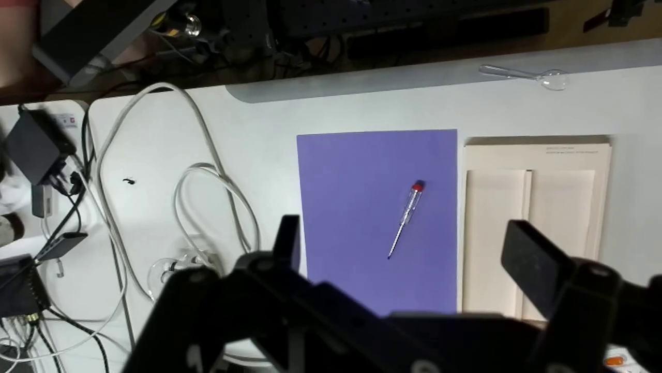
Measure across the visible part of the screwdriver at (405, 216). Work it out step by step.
Physical size: about 14.3 cm
Endpoints: (389, 258), (420, 181)
Size in the image = sqrt((420 - 389)^2 + (258 - 181)^2) = 83 px
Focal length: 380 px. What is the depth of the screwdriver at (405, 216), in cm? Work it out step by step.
Distance from the camera = focal length * physical size / size in the image = 380 * 14.3 / 83 = 65.5 cm
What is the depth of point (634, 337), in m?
0.114
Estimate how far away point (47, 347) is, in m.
0.928
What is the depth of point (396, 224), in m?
0.627
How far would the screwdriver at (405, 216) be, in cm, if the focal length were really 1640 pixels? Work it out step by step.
Distance from the camera = focal length * physical size / size in the image = 1640 * 14.3 / 83 = 282.6 cm
